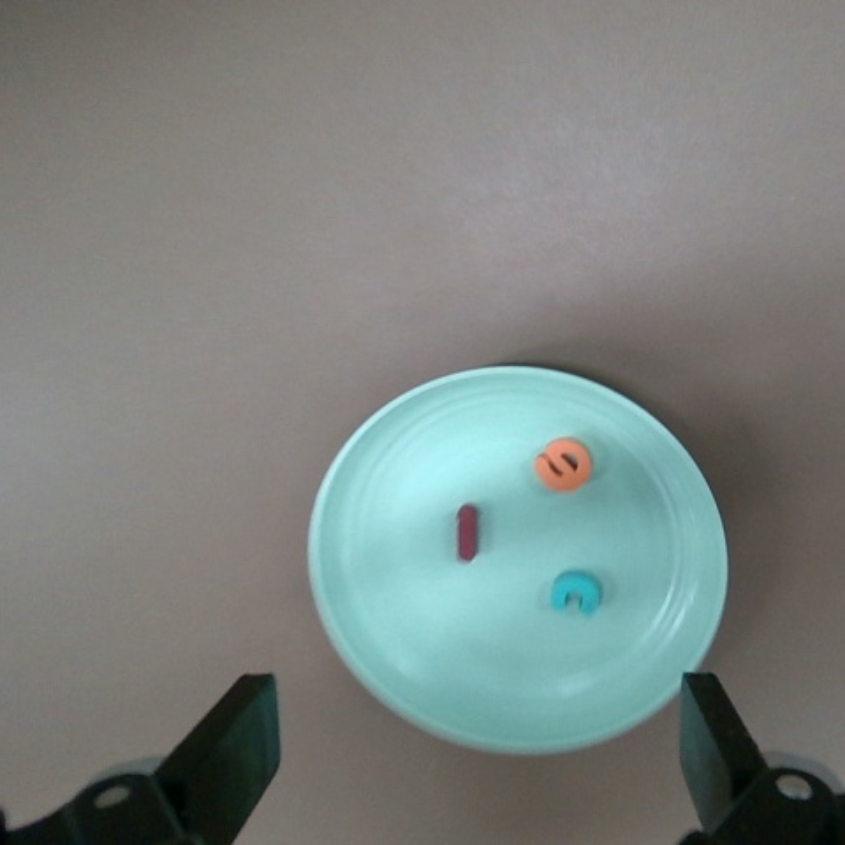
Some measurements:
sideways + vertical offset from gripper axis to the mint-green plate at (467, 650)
0.8 inches to the left and 2.6 inches down

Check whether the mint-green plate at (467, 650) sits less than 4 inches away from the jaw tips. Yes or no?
no

